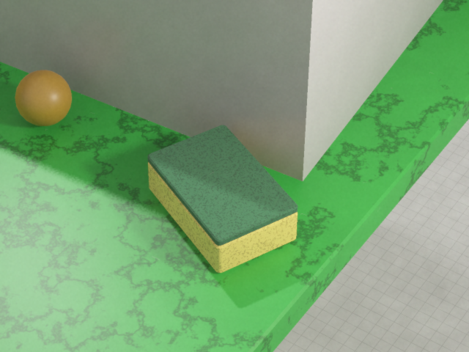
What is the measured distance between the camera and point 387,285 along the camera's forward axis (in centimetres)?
189.0

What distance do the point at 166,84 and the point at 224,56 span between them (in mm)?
69

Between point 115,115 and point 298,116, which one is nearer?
point 298,116

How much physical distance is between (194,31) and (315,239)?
0.17 m

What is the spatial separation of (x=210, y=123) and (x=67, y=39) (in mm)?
131

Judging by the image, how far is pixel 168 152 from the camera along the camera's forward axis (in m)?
0.95

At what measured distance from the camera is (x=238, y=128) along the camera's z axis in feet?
3.21

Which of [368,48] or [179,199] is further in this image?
[368,48]

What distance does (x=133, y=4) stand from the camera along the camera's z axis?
956 millimetres

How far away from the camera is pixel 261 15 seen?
2.945 ft

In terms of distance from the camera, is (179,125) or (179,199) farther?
(179,125)

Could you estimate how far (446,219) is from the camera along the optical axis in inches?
78.15

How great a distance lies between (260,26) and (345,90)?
116 mm

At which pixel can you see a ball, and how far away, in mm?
[43,97], 992 mm

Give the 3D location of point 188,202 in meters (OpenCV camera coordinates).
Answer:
(-0.032, 0.018, 0.915)

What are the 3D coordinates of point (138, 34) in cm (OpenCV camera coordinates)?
(-7.1, -10.3, 97.3)

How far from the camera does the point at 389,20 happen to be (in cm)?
102.8

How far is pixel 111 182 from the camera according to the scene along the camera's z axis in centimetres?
97.8
